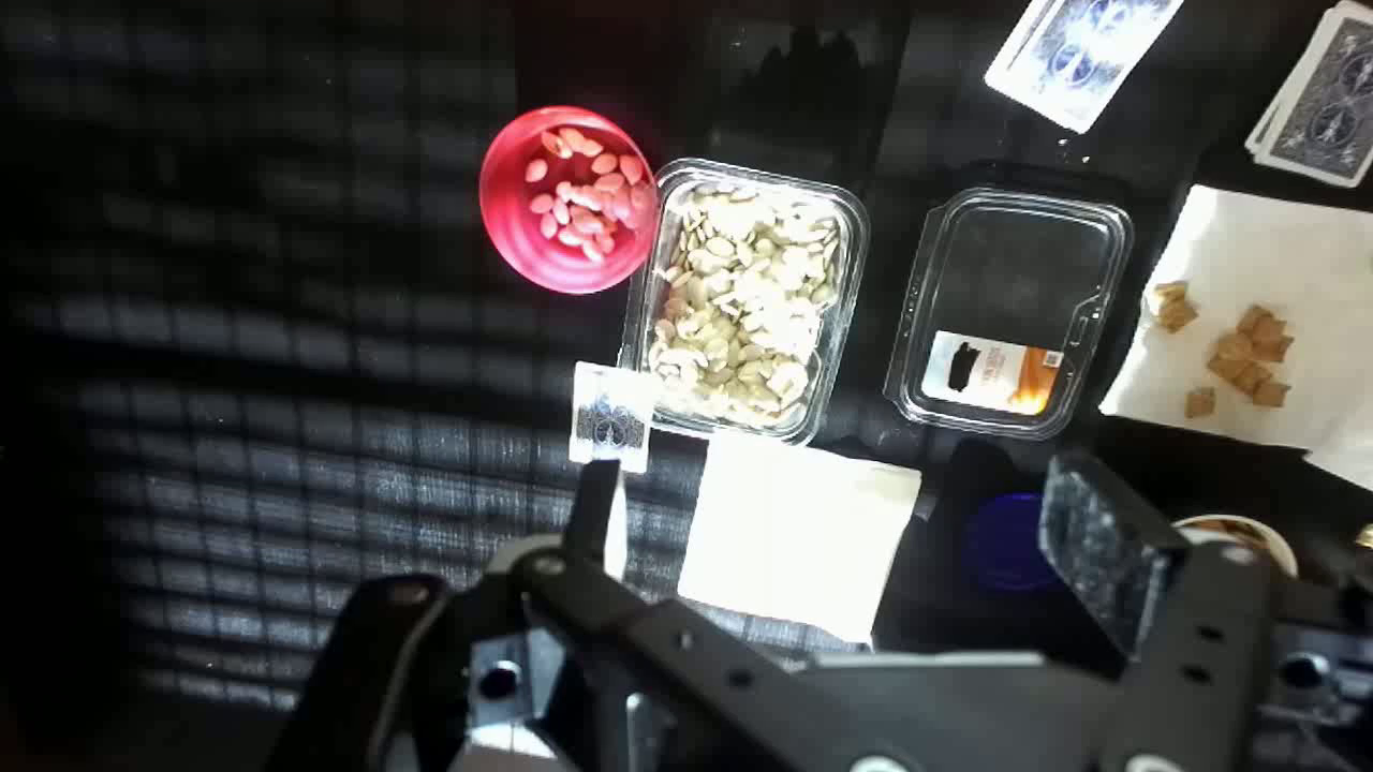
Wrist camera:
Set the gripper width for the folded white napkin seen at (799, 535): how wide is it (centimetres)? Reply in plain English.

The span of the folded white napkin seen at (799, 535) from edge to edge is 16.8 centimetres.

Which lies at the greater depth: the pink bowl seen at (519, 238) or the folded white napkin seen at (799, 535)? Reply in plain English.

Between the pink bowl seen at (519, 238) and the folded white napkin seen at (799, 535), the one lying at greater depth is the folded white napkin.

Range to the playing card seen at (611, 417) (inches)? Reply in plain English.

Looking through the camera, the playing card seen at (611, 417) is about 25.0 inches away.

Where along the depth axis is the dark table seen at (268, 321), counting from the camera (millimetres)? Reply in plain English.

The dark table seen at (268, 321) sits 643 millimetres from the camera.

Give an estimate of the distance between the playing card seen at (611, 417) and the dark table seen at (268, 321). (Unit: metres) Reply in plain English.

From the playing card seen at (611, 417) to the dark table seen at (268, 321) it is 0.292 metres.

